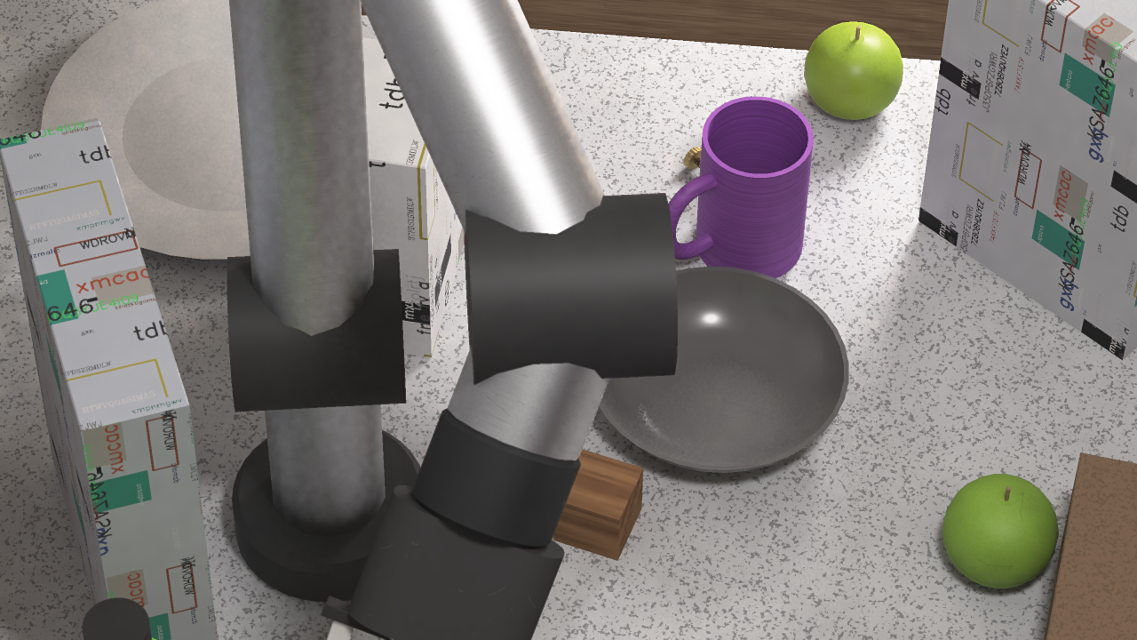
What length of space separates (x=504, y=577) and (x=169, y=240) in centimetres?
59.4

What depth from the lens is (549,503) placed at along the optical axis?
1507 millimetres

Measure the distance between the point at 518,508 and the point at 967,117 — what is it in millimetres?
580

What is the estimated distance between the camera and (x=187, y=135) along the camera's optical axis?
2.108 meters

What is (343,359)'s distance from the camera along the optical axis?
174.7 cm

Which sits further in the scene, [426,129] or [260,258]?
[260,258]

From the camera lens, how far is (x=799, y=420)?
1.961m

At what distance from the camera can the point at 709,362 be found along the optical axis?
1.996 metres

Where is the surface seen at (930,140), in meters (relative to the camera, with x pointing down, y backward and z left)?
(-0.107, -2.017, -0.217)

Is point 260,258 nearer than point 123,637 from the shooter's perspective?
No

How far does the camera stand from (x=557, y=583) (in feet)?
6.225

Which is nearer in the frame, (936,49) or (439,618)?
(439,618)

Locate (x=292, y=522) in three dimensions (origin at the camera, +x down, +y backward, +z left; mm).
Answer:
(113, -1874, 154)

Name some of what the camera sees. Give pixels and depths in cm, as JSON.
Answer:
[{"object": "cube", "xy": [601, 506], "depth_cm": 188.4}]

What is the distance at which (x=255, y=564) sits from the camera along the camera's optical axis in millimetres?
1885

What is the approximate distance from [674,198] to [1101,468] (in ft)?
1.013

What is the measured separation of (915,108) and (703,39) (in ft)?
1.477

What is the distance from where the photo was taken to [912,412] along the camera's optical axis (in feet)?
6.491
